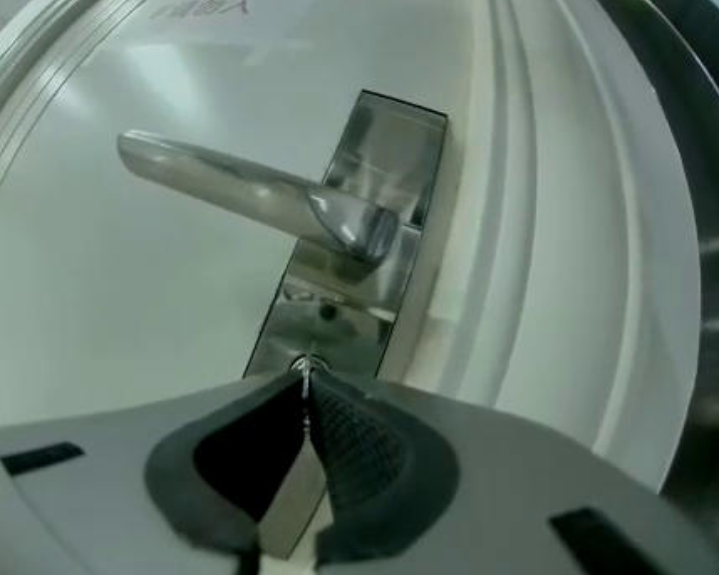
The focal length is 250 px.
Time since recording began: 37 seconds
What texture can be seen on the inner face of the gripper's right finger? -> It has a dark, finely bumpy grid-like texture.
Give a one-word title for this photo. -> Unlocking
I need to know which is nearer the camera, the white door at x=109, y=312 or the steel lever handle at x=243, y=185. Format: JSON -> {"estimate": "steel lever handle"}
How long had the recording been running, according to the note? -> The recording had been running for 37 seconds.
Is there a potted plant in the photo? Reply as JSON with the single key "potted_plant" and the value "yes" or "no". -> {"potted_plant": "no"}
